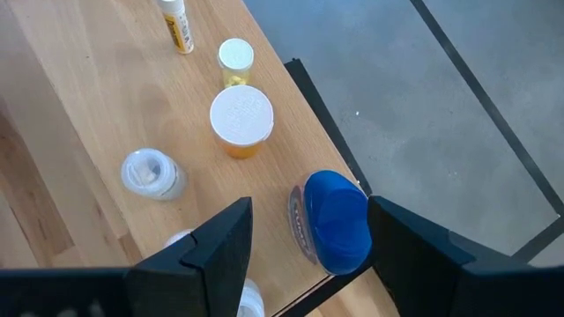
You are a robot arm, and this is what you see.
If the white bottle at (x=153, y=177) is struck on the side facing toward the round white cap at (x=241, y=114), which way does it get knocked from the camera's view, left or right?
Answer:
Left.
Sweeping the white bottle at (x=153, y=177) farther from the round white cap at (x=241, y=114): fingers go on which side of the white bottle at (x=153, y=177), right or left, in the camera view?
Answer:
Right.
